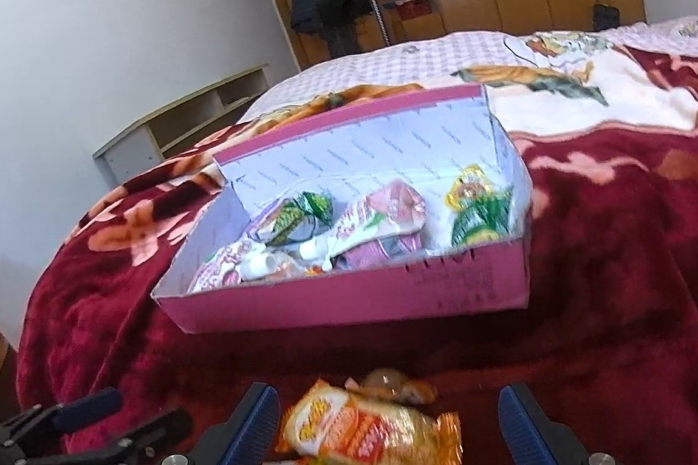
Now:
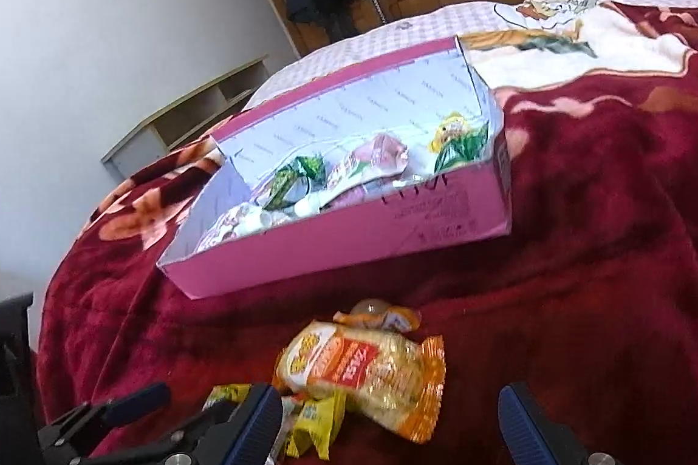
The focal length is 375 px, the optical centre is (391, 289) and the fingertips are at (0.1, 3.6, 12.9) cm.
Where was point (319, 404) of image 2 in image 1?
out of view
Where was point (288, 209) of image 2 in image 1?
[291, 247]
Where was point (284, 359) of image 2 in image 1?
[292, 421]
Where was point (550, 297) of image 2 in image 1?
[567, 382]
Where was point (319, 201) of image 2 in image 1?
[329, 248]
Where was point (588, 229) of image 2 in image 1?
[605, 309]
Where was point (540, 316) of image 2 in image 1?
[558, 401]
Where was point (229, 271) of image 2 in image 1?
[230, 314]
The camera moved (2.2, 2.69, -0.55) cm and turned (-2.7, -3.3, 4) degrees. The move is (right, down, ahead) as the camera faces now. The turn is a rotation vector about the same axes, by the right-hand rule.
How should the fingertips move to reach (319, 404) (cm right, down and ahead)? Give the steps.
Same point in image 1: out of view, so can't triangulate
Depth ≈ 16.6 cm
Right of the camera ≈ -3.3 cm
Down from the camera ≈ 5.3 cm
From the fingertips = (right, down, depth) - fingertips = (-3.3, 5.3, 16.6) - (0.1, 3.6, 12.9) = (-3.4, 1.7, 3.7) cm
Would the fingertips close on that exact spot? no
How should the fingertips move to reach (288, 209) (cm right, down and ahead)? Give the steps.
Same point in image 1: (291, 247)
Lens distortion: too large to triangulate
Depth ≈ 31.7 cm
Right of the camera ≈ -9.1 cm
Down from the camera ≈ -7.1 cm
From the fingertips = (right, down, depth) - fingertips = (-9.1, -7.1, 31.7) - (0.1, 3.6, 12.9) = (-9.2, -10.7, 18.8) cm
Would the fingertips close on that exact spot? no
